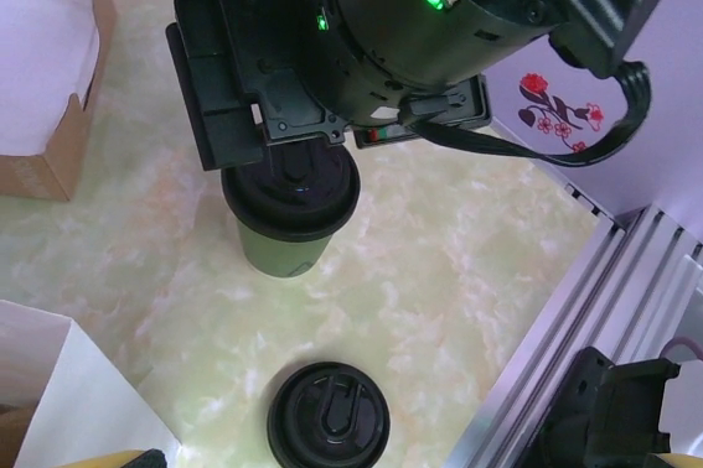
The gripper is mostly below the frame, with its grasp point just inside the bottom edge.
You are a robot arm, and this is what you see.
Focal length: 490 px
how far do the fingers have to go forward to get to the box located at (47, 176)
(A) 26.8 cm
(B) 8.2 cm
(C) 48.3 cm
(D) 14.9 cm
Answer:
(A)
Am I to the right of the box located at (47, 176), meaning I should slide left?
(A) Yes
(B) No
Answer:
(A)
